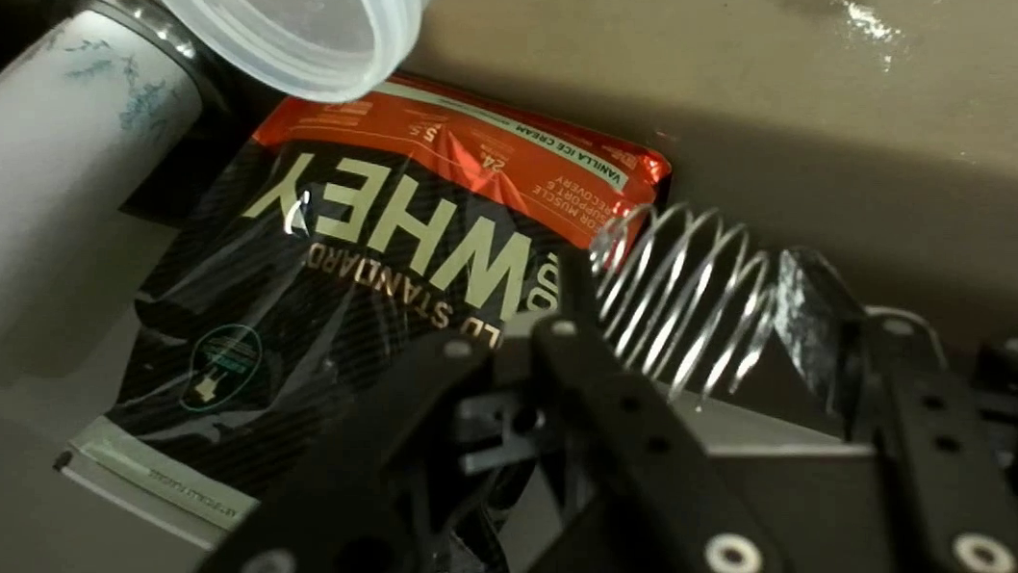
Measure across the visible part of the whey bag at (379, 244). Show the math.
Physical span ≈ 32.8 cm
Endpoints: (147, 488), (509, 109)
Apparent span = sqrt((509 - 147)^2 + (488 - 109)^2) = 524 px
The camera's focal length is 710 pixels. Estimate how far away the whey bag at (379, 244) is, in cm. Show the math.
Depth = focal length * physical span / apparent span = 710 * 32.8 / 524 = 44.4 cm
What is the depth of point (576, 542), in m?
0.082
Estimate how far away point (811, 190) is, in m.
0.461
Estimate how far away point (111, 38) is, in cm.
58.8
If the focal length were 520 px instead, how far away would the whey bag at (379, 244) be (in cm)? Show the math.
Depth = focal length * physical span / apparent span = 520 * 32.8 / 524 = 32.5 cm
